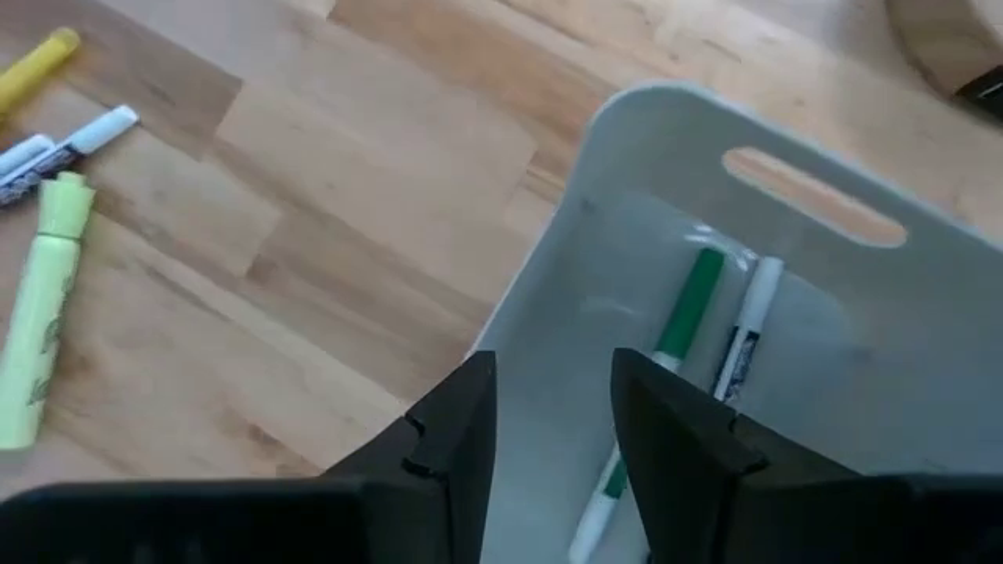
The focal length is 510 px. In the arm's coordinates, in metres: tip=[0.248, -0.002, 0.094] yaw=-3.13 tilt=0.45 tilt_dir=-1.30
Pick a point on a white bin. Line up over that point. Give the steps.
White bin: at (674, 143)
Spot straight below the gripper: (568, 347)
Offset right in the image ≈ 0.036 m
Offset up in the image ≈ 0.070 m
Image right, in the arm's axes = (cos(yaw), sin(yaw)) = (cos(-3.13), sin(-3.13)) = (-1.000, -0.012)
Image up, in the arm's axes = (-sin(yaw), cos(yaw)) = (0.012, -1.000)
Move = offset right × image right + offset up × image up = 0.036 × (-1.000, -0.012) + 0.070 × (0.012, -1.000) = (-0.035, -0.070) m
Target = tip + move = (0.248, -0.002) + (-0.035, -0.070) = (0.213, -0.072) m
Length of the move = √((-0.035)² + (-0.070)²) = 0.078 m
Already lined up (within 0.02 m)? 0.078 ≥ 0.02, so no
